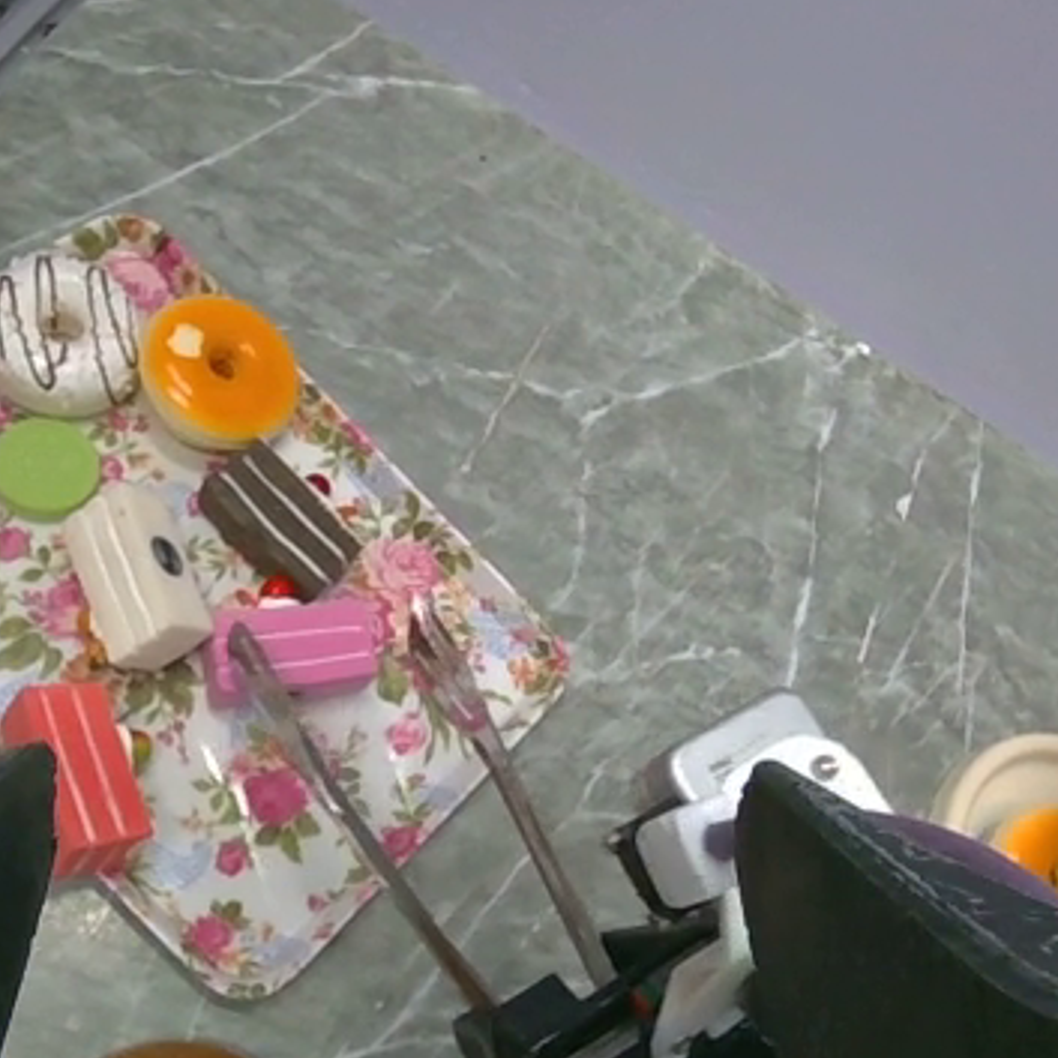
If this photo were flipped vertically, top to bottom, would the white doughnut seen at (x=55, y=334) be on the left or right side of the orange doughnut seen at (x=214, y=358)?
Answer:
left
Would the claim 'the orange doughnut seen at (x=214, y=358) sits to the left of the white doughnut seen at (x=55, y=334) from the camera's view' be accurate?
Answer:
no
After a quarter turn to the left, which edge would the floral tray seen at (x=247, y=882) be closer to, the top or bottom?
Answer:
bottom
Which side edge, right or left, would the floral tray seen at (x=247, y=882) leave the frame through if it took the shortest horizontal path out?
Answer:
left
